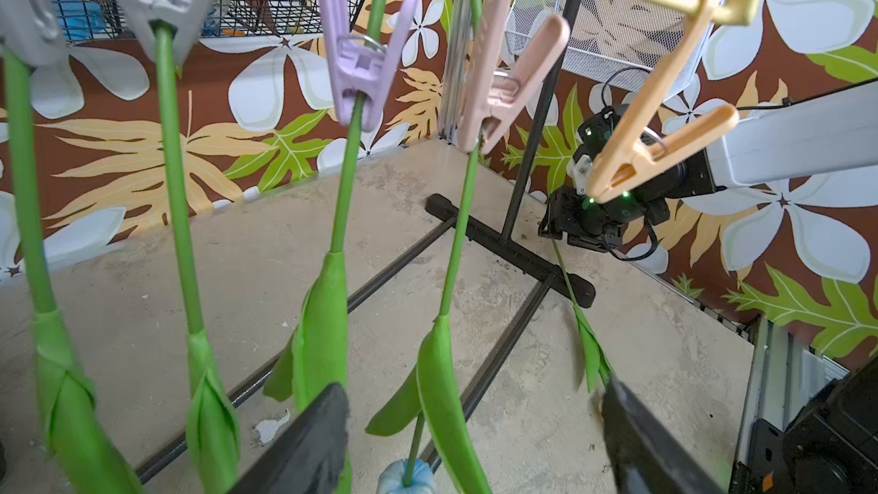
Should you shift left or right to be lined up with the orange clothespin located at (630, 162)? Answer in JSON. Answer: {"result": "right"}
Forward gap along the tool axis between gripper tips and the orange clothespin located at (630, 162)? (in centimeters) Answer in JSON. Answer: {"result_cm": 7.8}
